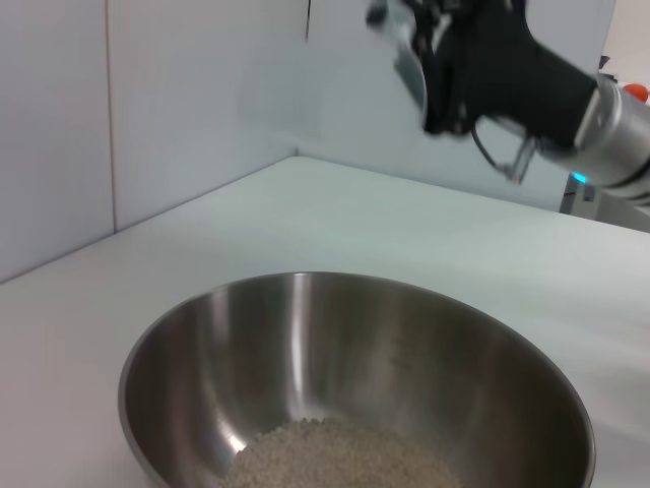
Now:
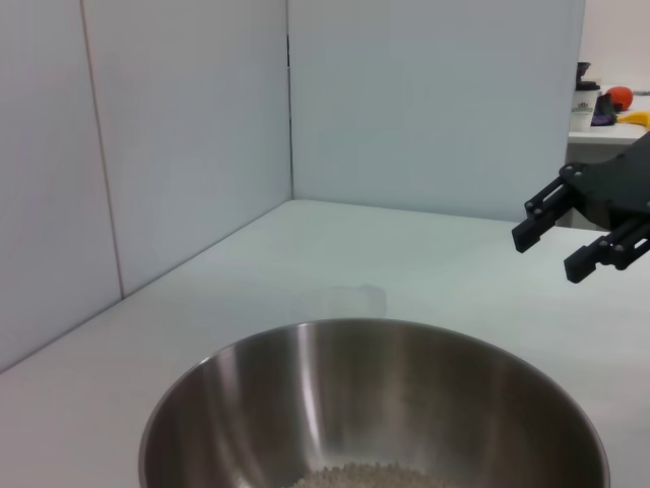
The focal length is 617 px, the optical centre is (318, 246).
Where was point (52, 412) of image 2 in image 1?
[33, 334]
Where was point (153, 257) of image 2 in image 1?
[150, 195]
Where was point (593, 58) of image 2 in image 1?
[614, 55]
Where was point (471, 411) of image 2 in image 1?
[460, 379]
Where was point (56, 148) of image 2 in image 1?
[62, 66]
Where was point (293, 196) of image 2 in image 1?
[296, 153]
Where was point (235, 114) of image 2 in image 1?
[249, 58]
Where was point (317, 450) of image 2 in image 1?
[299, 401]
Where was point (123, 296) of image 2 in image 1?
[116, 230]
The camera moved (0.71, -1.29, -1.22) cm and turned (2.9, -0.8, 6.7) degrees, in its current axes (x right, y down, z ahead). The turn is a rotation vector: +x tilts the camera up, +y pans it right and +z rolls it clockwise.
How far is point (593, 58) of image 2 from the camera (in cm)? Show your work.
In image 1: (614, 55)
Lens distortion: small
Corrected for the turn = (614, 55) rotated by (-2.9, 0.8, -6.7) degrees = (598, 54)
Disparity in x = 598 − 593 = 5 px, too small to triangulate
Estimated depth ≈ 212.1 cm
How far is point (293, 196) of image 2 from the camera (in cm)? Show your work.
In image 1: (296, 153)
Lens distortion: small
Corrected for the turn = (296, 153) rotated by (-2.9, 0.8, -6.7) degrees = (296, 187)
Disparity in y = 187 − 196 = -9 px, too small to triangulate
Estimated depth ≈ 101.1 cm
